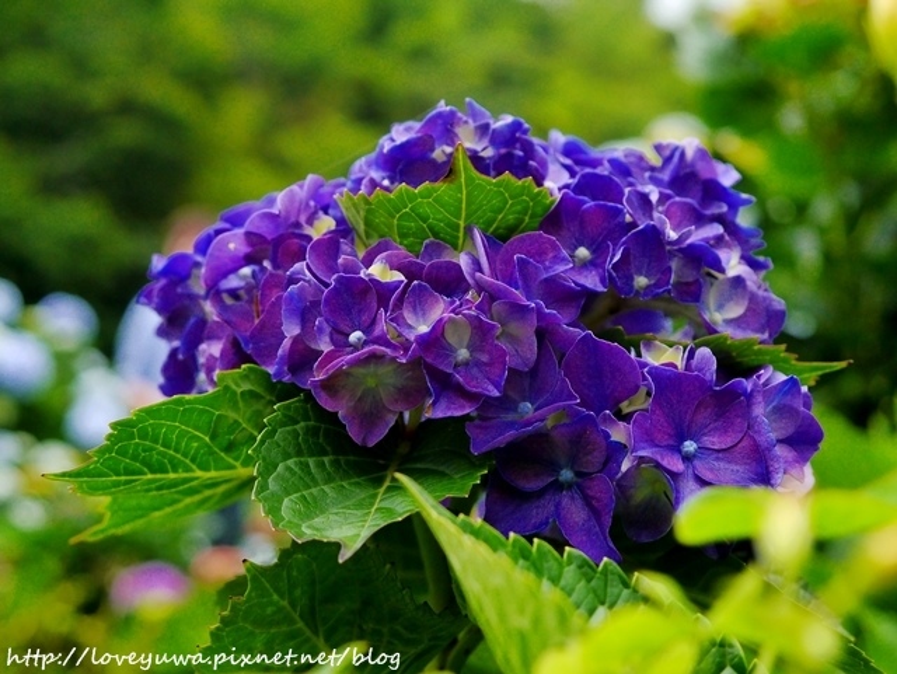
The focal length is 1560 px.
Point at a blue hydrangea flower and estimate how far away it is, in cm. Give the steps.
Position in the image: (558, 485)
Edge pixels: (487, 492), (615, 477)
Size in pixels = √((615 − 487)² + (492 − 477)²) = 129 px
Real size ≈ 3.2 cm
Distance = focal length × real size / size in pixels = 1560 × 3.2 / 129 = 38.7 cm
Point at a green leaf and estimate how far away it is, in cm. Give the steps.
Position in the image: (177, 453)
Edge pixels: (79, 537), (292, 388)
Size in pixels = √((292 − 79)² + (537 − 388)²) = 260 px
Real size ≈ 6.8 cm
Distance = focal length × real size / size in pixels = 1560 × 6.8 / 260 = 40.8 cm
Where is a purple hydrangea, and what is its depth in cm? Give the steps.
Position in the image: (516, 325)
Edge pixels: (157, 258), (808, 393)
Size in pixels = √((808 − 157)² + (393 − 258)²) = 665 px
Real size ≈ 16.8 cm
Distance = focal length × real size / size in pixels = 1560 × 16.8 / 665 = 39.4 cm
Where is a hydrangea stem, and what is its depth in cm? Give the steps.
Position in the image: (433, 566)
Edge pixels: (418, 513), (443, 608)
Size in pixels = √((443 − 418)² + (608 − 513)²) = 98 px
Real size ≈ 2.7 cm
Distance = focal length × real size / size in pixels = 1560 × 2.7 / 98 = 43.0 cm
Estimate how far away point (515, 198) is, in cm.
40.1
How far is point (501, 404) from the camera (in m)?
0.386
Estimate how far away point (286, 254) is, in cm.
42.1
